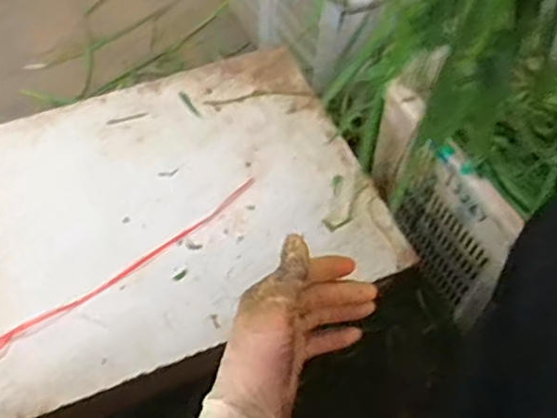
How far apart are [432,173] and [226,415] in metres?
0.536

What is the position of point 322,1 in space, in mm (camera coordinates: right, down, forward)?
(69, -330, 980)

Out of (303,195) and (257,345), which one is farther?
(303,195)

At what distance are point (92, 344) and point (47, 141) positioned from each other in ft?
0.944

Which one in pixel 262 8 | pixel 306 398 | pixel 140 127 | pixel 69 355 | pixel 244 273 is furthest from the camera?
pixel 262 8

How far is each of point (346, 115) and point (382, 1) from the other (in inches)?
9.76

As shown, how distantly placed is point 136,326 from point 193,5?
934 millimetres

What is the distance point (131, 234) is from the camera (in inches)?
29.02

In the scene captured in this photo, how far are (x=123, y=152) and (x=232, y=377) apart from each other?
0.442 m

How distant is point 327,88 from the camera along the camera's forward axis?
1134 mm

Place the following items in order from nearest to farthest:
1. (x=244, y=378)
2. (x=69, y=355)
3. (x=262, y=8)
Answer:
(x=244, y=378) → (x=69, y=355) → (x=262, y=8)

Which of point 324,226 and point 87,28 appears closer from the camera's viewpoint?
point 324,226

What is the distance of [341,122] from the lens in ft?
3.691

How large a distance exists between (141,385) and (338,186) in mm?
342

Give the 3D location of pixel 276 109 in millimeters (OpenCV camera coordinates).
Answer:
(-3, -139, 860)

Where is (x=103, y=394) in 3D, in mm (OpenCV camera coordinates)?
(-184, 195, 637)

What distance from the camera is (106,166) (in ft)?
2.560

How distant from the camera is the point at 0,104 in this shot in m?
1.213

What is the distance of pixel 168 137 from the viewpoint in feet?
2.669

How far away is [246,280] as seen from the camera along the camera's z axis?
0.715m

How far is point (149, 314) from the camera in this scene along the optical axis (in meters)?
0.685

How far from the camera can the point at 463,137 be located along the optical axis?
100.5 centimetres

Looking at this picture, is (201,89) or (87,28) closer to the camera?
(201,89)
